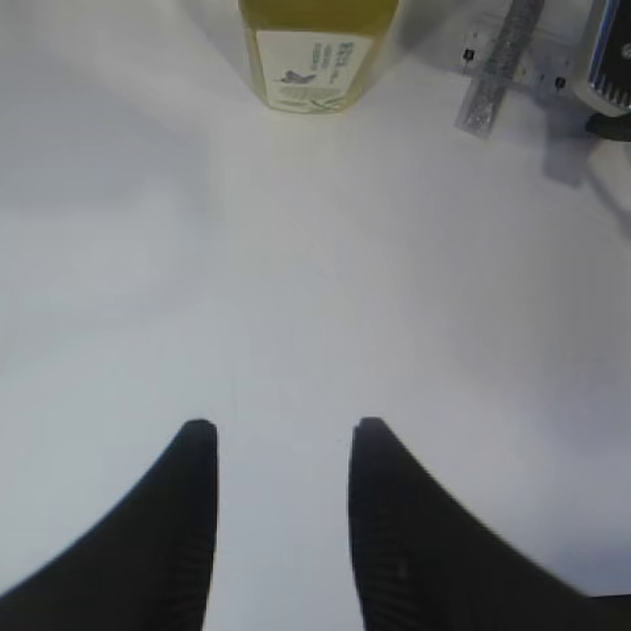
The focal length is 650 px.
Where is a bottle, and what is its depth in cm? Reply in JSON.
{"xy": [313, 46], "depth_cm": 24.9}
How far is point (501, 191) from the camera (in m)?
0.36
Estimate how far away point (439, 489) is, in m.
0.09
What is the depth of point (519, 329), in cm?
36.2
